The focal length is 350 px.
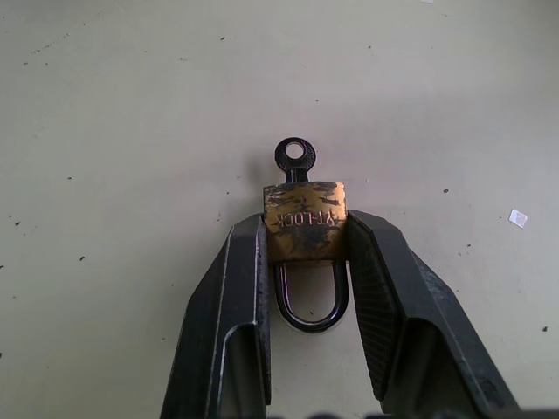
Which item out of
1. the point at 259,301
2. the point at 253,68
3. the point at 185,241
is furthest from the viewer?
the point at 253,68

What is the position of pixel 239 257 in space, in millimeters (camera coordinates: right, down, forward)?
(-8, 10, 73)

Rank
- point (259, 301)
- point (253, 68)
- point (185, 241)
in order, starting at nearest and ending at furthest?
point (259, 301) → point (185, 241) → point (253, 68)

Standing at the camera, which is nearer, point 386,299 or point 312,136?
point 386,299

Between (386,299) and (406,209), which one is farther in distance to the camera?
(406,209)

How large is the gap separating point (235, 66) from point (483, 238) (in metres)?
0.106

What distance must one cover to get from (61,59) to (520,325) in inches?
7.16

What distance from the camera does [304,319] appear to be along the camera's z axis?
0.096m

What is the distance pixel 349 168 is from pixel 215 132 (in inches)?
1.89

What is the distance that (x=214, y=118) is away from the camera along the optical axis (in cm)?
12.2

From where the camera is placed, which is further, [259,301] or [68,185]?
[68,185]

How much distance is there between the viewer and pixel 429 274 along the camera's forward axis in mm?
68

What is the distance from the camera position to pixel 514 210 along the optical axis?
0.373 ft

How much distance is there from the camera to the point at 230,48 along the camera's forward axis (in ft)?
0.437

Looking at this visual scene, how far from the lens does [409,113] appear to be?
125mm

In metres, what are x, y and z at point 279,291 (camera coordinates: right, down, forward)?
(0.001, 0.022, 0.093)

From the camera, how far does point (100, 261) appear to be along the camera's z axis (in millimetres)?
104

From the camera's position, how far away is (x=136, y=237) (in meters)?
0.107

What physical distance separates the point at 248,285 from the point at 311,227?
32 mm

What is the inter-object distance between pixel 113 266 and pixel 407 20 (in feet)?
0.472

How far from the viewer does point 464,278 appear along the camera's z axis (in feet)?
0.348

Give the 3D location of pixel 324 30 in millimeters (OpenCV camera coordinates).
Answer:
(19, -72, 137)
